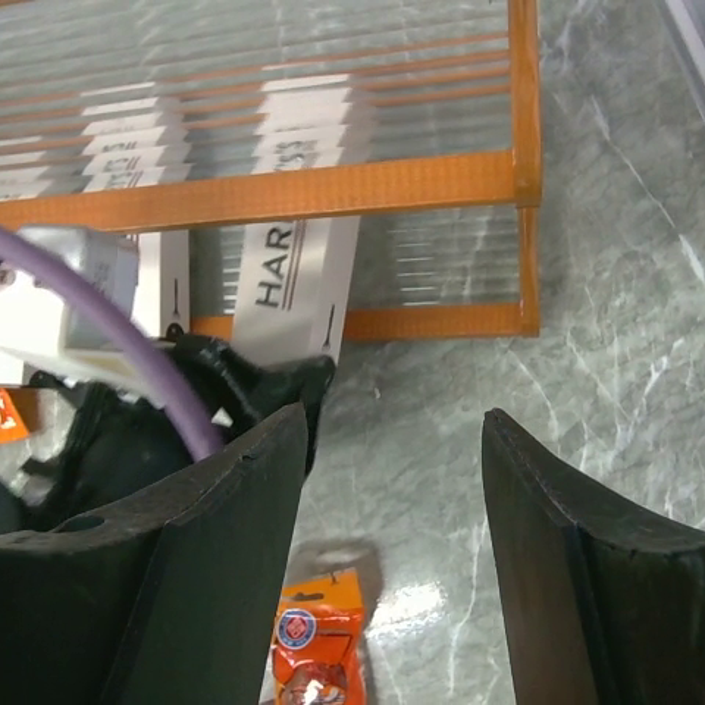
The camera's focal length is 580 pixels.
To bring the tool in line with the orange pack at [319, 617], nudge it left.
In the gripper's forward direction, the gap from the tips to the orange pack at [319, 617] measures 2.1 cm.
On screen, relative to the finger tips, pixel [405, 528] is lower.
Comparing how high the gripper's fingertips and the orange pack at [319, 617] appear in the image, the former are higher.
